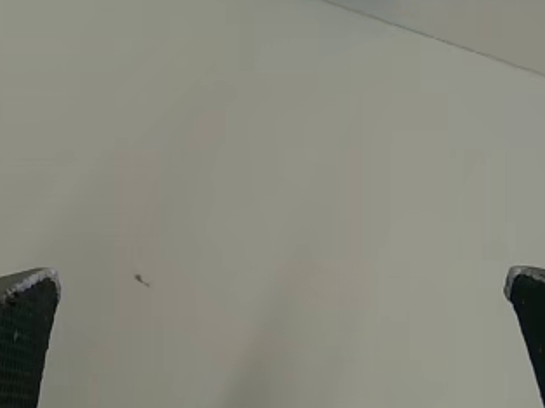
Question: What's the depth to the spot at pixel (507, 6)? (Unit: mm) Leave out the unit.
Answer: 359

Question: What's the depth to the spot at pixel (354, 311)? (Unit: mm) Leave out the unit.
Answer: 214

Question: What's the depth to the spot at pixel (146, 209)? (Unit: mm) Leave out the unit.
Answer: 224

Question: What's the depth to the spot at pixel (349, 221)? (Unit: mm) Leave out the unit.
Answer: 238

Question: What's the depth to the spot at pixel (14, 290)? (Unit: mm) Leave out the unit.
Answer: 84

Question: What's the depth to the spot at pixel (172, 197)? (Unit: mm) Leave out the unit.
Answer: 229

